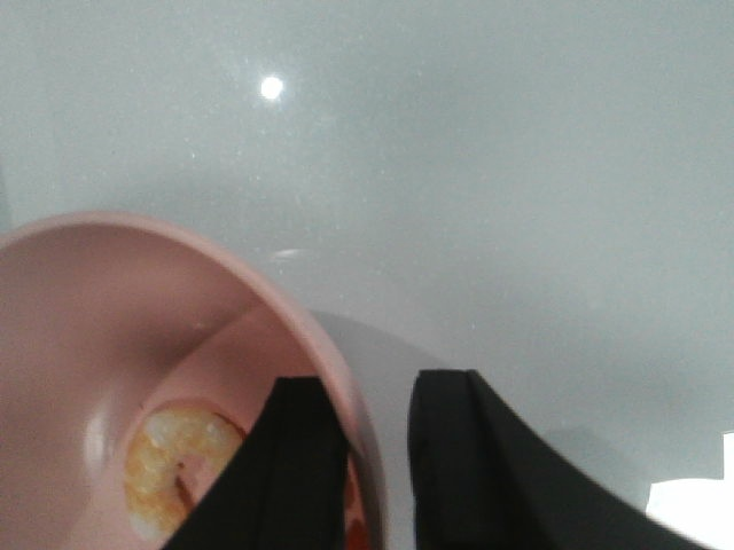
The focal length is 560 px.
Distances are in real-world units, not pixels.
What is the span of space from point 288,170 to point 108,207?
6.7 centimetres

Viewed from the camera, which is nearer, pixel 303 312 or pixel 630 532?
pixel 630 532

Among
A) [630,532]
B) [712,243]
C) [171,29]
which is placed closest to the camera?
[630,532]

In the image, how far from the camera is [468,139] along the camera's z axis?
0.165 metres

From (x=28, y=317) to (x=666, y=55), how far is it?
181mm

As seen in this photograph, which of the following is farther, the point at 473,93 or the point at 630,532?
the point at 473,93

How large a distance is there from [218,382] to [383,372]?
0.158 ft

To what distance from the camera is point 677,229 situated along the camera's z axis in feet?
0.487

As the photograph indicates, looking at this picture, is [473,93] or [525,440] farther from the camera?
[473,93]

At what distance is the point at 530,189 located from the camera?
0.160m

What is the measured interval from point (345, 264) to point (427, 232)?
1.06 inches

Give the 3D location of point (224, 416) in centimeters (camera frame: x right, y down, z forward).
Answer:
(-4.0, 4.5, 16.3)

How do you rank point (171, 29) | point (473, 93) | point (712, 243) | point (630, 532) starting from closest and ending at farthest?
point (630, 532) → point (712, 243) → point (473, 93) → point (171, 29)

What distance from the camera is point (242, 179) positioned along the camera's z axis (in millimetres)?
184

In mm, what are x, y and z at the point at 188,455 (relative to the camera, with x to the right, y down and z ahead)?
(-51, 56, 164)

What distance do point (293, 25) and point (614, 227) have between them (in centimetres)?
11.6

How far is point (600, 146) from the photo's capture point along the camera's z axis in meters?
0.155

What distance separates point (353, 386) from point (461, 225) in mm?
70

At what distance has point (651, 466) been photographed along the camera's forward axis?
0.147m

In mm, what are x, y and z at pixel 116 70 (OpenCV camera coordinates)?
(-87, -67, 200)

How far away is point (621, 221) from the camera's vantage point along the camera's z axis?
15.2cm

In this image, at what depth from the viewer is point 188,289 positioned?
15.1 centimetres

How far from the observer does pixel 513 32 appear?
0.164 meters
